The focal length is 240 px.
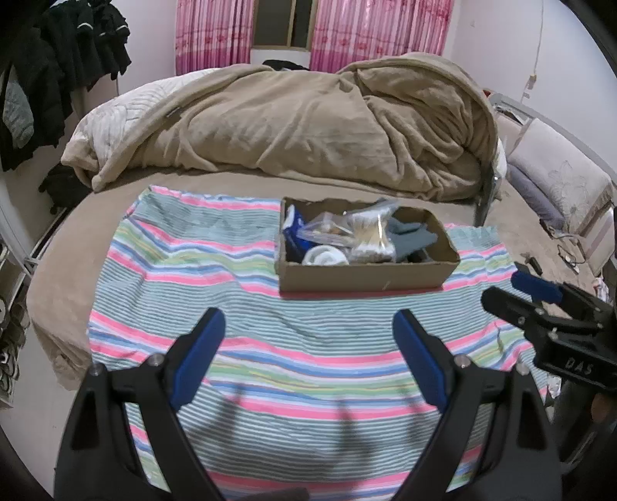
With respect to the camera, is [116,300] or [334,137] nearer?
[116,300]

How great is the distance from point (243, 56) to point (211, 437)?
2.91 metres

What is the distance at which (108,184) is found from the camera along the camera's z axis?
446mm

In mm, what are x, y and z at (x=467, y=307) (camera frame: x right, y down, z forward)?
(256, 92, 307)

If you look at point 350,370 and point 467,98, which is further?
point 467,98

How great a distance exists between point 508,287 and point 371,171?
0.41 meters

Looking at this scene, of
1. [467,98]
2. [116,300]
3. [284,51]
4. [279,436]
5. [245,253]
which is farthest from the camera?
[284,51]

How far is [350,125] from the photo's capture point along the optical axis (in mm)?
484

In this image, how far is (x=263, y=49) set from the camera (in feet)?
6.39

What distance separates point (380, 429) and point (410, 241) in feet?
0.78

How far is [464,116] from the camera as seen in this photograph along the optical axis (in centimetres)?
43.1

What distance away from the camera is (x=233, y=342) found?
0.762 feet

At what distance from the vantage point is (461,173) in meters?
0.55

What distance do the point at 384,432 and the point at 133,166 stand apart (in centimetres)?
73.9

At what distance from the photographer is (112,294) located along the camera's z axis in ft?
0.77

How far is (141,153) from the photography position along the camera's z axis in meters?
0.45

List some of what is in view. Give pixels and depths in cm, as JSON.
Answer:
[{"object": "striped cloth", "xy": [270, 347], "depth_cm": 23.8}, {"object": "rumpled tan blanket", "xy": [309, 123], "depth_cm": 48.0}, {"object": "shallow cardboard box", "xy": [366, 276], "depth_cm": 28.2}]

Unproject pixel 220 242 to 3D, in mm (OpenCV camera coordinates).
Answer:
(-140, -12, 367)
